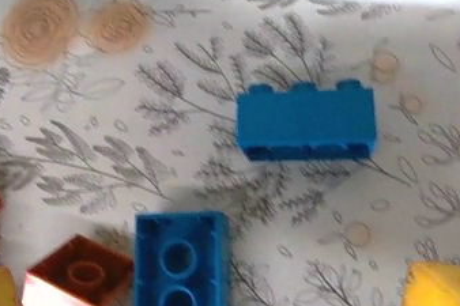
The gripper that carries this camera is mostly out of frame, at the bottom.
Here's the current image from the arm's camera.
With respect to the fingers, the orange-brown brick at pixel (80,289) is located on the left.
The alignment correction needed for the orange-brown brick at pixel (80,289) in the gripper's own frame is 4 centimeters to the left and 7 centimeters down.
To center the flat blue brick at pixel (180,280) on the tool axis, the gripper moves 1 centimeter to the left and 7 centimeters down.
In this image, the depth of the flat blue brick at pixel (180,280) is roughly 19 centimeters.
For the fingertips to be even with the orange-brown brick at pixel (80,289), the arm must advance 7 centimeters.
